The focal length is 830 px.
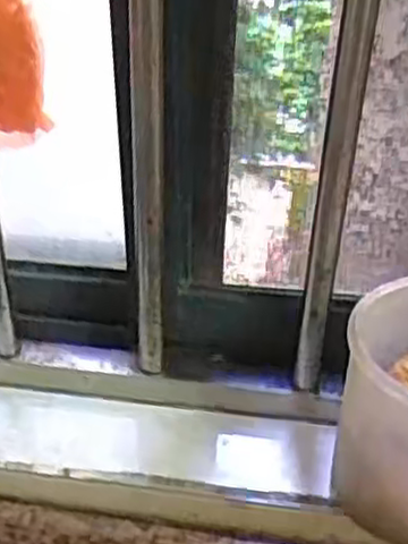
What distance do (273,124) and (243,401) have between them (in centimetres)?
18.7

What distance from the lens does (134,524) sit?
20.12 inches

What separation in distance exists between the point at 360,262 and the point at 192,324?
118 millimetres

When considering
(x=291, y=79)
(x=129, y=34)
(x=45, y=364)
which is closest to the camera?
(x=129, y=34)

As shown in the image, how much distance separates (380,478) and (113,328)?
8.81 inches

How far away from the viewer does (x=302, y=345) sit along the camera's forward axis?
543 mm

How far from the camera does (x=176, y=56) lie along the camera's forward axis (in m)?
0.450

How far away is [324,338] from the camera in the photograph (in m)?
0.538

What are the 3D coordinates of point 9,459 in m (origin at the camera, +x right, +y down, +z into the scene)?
(-0.124, 0.120, 0.516)

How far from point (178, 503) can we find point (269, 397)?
3.67 inches

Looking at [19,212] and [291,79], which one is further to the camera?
[19,212]

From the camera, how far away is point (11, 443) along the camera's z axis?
52.5cm

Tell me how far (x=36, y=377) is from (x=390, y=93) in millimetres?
291

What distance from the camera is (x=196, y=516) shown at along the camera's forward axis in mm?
517

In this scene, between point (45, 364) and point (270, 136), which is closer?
point (270, 136)

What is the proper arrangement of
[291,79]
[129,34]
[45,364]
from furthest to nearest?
1. [45,364]
2. [291,79]
3. [129,34]

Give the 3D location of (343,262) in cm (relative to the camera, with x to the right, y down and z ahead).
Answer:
(8.6, -0.6, 52.5)

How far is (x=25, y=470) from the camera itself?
1.693ft

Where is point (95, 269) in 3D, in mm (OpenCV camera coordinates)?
(-76, -2, 572)

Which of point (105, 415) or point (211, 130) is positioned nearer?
point (211, 130)

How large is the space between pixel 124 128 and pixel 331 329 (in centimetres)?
18.6

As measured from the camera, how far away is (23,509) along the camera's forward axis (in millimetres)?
518

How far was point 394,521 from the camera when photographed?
18.28 inches
